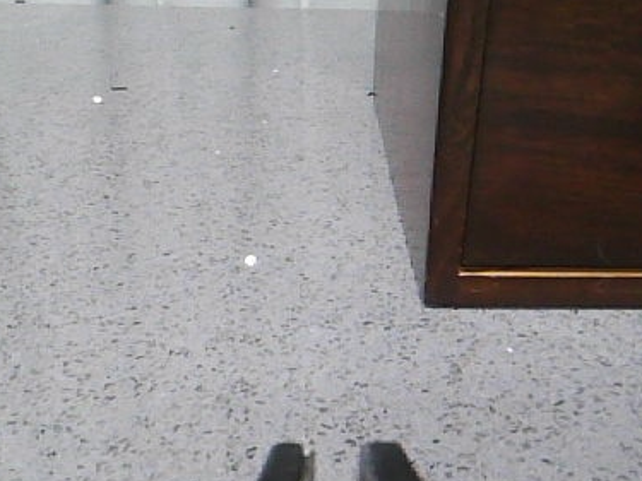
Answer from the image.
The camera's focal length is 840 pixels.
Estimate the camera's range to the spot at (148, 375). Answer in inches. The depth is 10.1in.
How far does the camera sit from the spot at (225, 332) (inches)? Looks like 11.0in.
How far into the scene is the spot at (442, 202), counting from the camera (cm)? It's 27.2cm away.
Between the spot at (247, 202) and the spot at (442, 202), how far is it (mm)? Straight line: 126mm.
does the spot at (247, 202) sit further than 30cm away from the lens Yes.
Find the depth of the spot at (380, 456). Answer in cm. I'd say 10.7cm.
